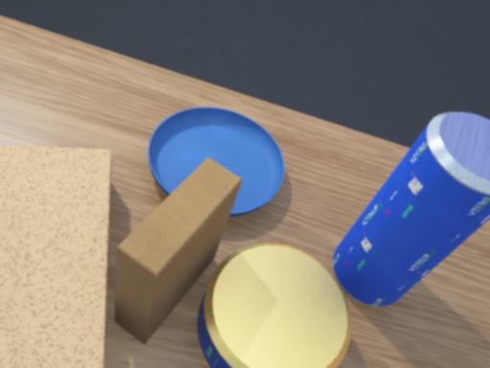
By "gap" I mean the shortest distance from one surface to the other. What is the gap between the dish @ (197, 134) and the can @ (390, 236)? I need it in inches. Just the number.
2
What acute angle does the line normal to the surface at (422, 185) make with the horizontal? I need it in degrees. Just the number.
0
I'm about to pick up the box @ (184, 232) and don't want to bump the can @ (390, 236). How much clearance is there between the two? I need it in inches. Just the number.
3
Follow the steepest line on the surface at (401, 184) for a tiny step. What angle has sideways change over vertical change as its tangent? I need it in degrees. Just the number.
0
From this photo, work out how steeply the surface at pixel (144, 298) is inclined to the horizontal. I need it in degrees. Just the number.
90
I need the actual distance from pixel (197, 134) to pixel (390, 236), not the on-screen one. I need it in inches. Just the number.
7
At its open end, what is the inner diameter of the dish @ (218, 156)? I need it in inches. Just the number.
4
